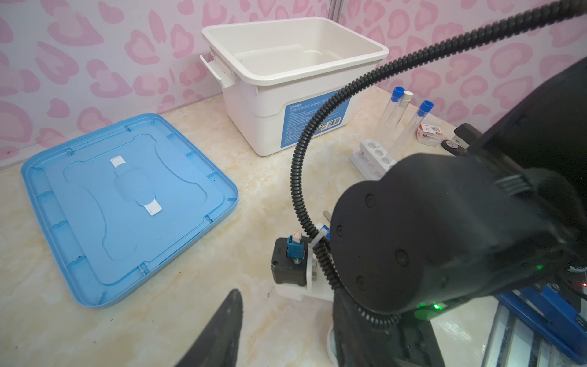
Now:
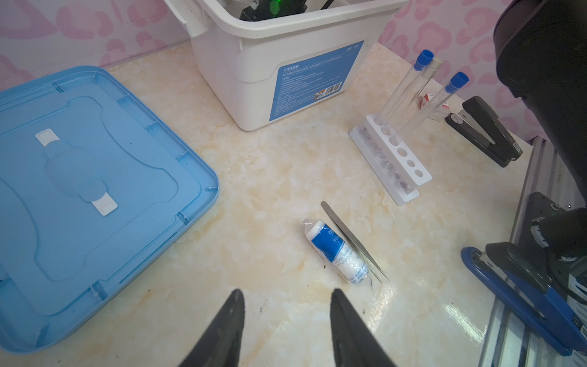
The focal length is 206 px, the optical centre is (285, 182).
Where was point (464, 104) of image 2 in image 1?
[455, 130]
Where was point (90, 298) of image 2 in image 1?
[138, 274]
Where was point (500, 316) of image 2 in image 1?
[505, 322]
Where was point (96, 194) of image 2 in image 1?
[147, 200]
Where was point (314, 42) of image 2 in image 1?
[311, 86]
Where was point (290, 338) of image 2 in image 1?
[293, 320]
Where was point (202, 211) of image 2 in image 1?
[224, 213]
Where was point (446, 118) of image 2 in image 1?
[441, 144]
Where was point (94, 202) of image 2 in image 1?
[145, 205]
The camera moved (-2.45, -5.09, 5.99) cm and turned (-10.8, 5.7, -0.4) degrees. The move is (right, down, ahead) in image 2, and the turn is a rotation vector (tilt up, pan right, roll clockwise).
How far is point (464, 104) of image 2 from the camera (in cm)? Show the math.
Match in image 1: (455, 130)
Lens distortion: small
Corrected for the turn = (455, 130) rotated by (10.8, -5.7, 0.4) degrees = (433, 93)
Shift in x = 433 - 464 = -31 px
Pixels from centre = 433 - 285 = 148 px
Depth = (focal length × move right - pixels from centre × move ahead) / shift = (206 × (-2.45) - 148 × 5.99) / (-31) = (-504.7 - 886.52) / (-31) = -1391.22 / (-31) = 44.9 cm
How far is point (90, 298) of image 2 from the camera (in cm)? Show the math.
Match in image 1: (138, 274)
Lens distortion: small, but non-square pixels can throw off triangulation
Depth by eye ≈ 21.6 cm
